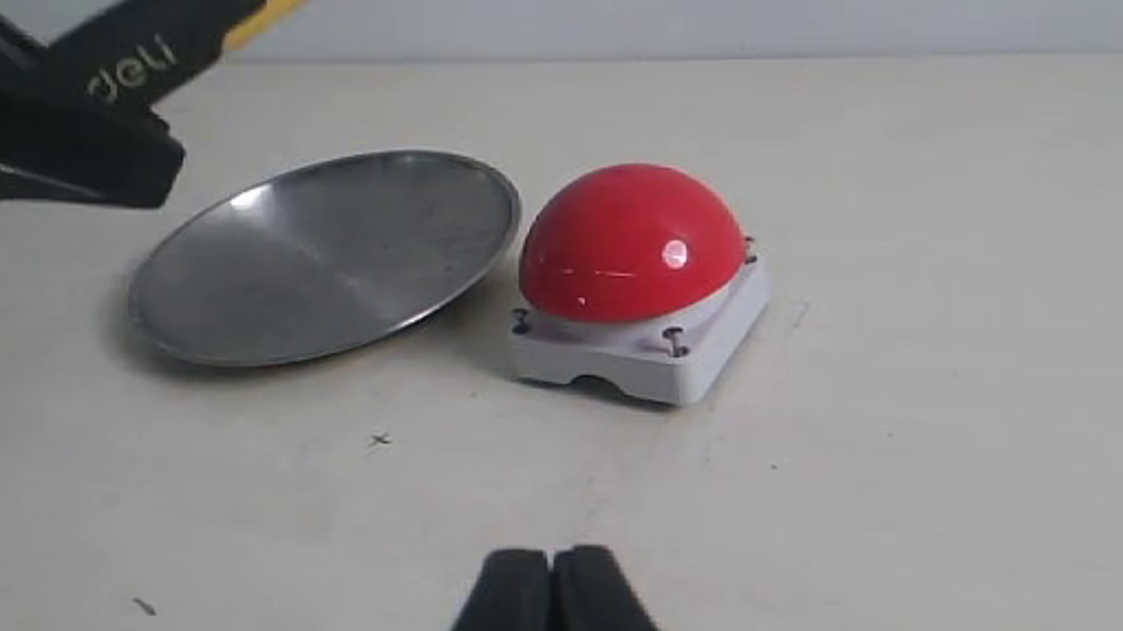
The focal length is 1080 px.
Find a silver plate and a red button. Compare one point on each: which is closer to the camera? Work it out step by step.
Silver plate: at (325, 259), depth ≈ 58.3 cm
Red button: at (634, 241), depth ≈ 41.5 cm
Compare the depths: 41.5 < 58.3
Closer to the camera: red button
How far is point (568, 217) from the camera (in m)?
0.43
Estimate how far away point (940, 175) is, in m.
0.54
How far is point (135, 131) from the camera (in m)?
0.32
